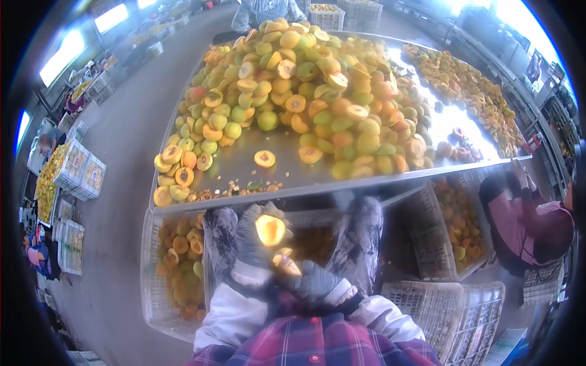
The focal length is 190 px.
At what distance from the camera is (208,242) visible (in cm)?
47.1

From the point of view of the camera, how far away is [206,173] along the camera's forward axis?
0.56 m

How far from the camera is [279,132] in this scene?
0.60m

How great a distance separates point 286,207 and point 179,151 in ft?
1.83

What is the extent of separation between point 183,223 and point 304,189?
1.788 feet

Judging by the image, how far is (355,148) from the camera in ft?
1.60

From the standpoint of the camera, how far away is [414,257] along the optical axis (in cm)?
79.3

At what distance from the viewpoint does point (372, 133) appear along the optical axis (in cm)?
46.2

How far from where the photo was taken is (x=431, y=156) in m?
0.53

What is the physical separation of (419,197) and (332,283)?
0.66 metres

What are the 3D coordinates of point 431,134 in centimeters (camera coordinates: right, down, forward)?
(50.7, -21.2, 58.4)

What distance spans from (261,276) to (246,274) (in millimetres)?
26

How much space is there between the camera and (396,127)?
0.49 meters

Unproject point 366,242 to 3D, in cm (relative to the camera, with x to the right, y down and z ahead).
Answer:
(15.5, 12.8, 41.7)

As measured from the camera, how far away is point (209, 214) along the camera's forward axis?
48.3 centimetres

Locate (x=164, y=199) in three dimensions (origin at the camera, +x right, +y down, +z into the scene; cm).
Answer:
(-40.9, 3.2, 45.3)
